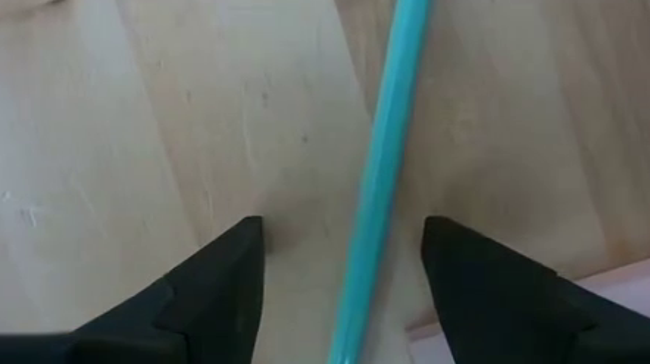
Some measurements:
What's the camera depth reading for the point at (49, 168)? Approx. 94 millimeters
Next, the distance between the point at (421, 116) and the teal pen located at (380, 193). Approx. 18 millimeters
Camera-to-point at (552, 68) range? Approx. 96 millimeters
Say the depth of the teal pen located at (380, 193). Approx. 96 millimeters
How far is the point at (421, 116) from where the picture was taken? Approx. 97 millimeters
